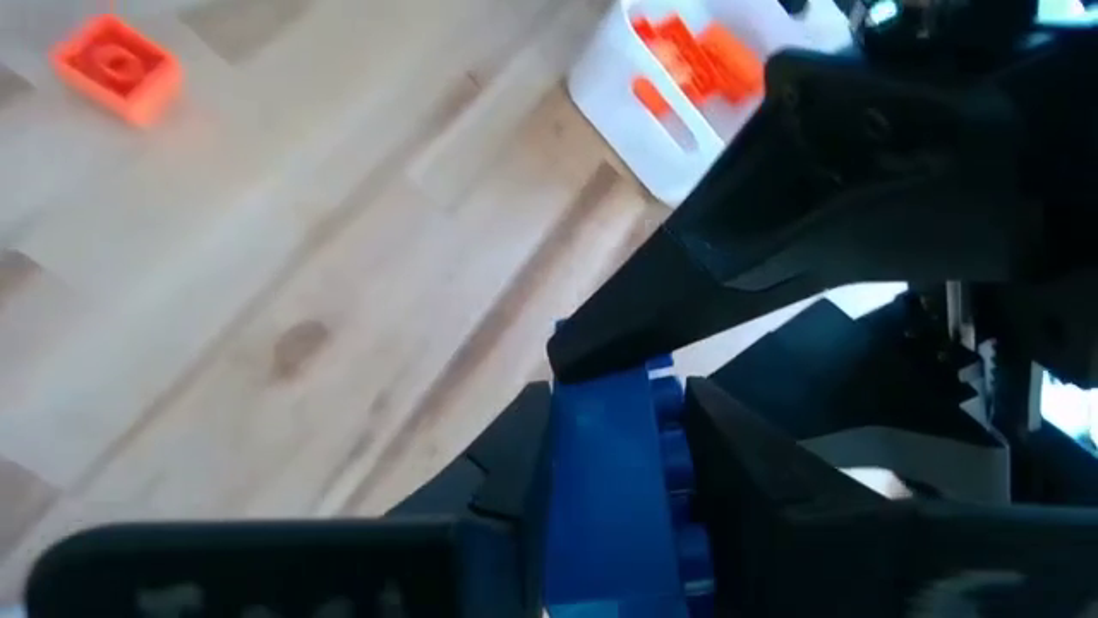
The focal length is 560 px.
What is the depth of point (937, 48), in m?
0.10
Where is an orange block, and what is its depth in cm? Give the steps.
Location: (108, 60)
Edges: (96, 100), (139, 35)
Size in pixels = √((139 - 96)² + (100 - 35)²) = 78 px
Actual size ≈ 3.5 cm
Distance = focal length × actual size / size in pixels = 560 × 3.5 / 78 = 25.1 cm
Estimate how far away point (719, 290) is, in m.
0.11
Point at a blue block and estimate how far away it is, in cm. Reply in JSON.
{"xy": [627, 546], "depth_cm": 8.2}
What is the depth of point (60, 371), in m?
0.23
